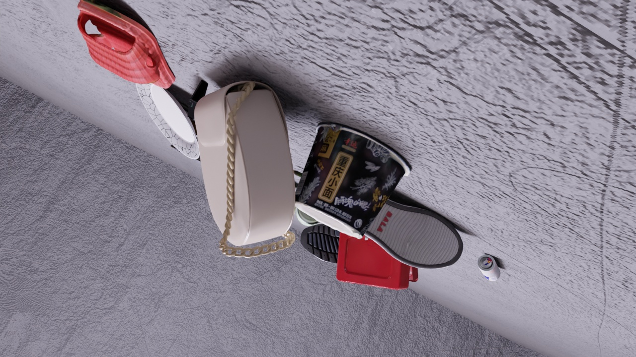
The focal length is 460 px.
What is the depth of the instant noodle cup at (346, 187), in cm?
60.5
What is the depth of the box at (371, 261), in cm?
98.1
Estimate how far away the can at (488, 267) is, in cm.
89.4
